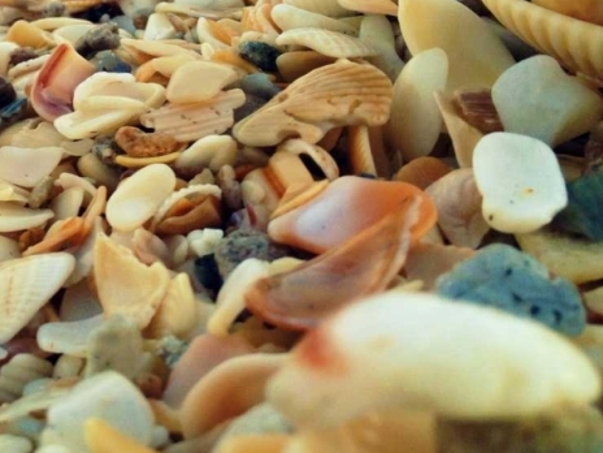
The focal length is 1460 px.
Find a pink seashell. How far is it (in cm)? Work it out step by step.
Position in the image: (348, 212)
Opposite edges: (268, 231), (428, 197)
Size in the image = √((428 - 268)² + (231 - 197)²) = 164 px
Real size ≈ 2.1 cm
Depth = focal length · real size / size in the image = 1460 · 2.1 / 164 = 18.7 cm
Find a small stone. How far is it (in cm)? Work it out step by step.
Position in the image: (516, 288)
Opposite edges: (454, 267), (585, 311)
Size in the image = √((585 - 454)² + (311 - 267)²) = 138 px
Real size ≈ 1.5 cm
Depth = focal length · real size / size in the image = 1460 · 1.5 / 138 = 15.9 cm
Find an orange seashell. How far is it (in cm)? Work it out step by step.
Position in the image: (337, 274)
Opposite edges: (260, 318), (421, 207)
Size in the image = √((421 - 260)² + (318 - 207)²) = 196 px
Real size ≈ 2.3 cm
Depth = focal length · real size / size in the image = 1460 · 2.3 / 196 = 17.1 cm
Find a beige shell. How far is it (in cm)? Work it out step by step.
Position in the image: (320, 104)
Opposite edges: (234, 133), (390, 82)
Size in the image = √((390 - 234)² + (133 - 82)²) = 164 px
Real size ≈ 2.4 cm
Depth = focal length · real size / size in the image = 1460 · 2.4 / 164 = 21.4 cm
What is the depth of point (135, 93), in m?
0.229
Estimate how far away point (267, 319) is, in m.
0.169
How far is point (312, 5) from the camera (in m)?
0.243
